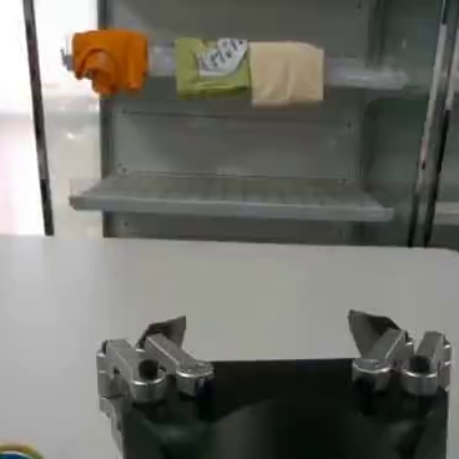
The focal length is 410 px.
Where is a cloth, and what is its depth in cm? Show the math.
Pixel: (110, 51)
Edge pixels: (72, 62), (147, 62)
Apparent size = 147 - 72 = 75 px
Real size: about 18.9 cm
Distance from the camera = focal length * real size / apparent size = 410 * 18.9 / 75 = 103.3 cm
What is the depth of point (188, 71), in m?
1.047
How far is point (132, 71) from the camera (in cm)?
103.7
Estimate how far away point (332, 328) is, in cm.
39.4
